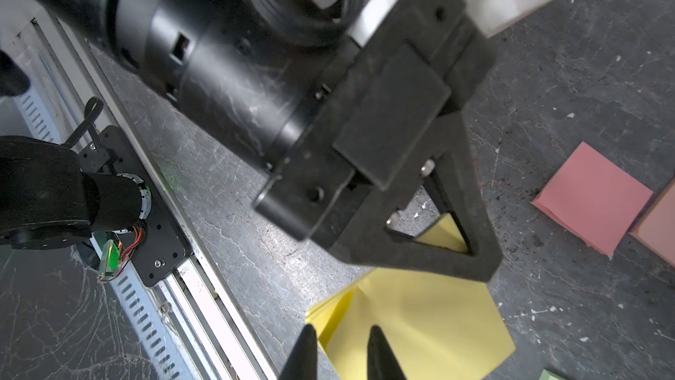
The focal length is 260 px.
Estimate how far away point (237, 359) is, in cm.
30.9
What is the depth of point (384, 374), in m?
0.069
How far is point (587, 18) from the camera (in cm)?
27.4
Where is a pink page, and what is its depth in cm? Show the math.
Position in the image: (591, 197)
Edges: (570, 231), (617, 166)
Apparent size = sqrt((617 - 570)^2 + (231 - 166)^2) = 80 px
Physical size ≈ 7.7 cm
Distance from the camera = focal length * physical size / apparent size = 260 * 7.7 / 80 = 25.0 cm
